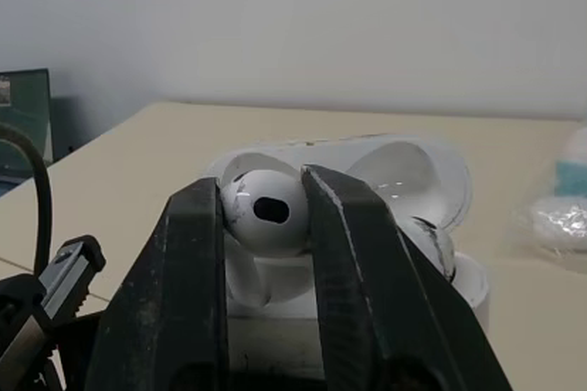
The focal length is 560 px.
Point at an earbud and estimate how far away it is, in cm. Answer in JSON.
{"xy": [265, 206], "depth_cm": 9.3}
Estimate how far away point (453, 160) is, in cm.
10.3
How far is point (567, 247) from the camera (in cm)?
38.1
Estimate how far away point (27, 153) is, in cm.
20.8
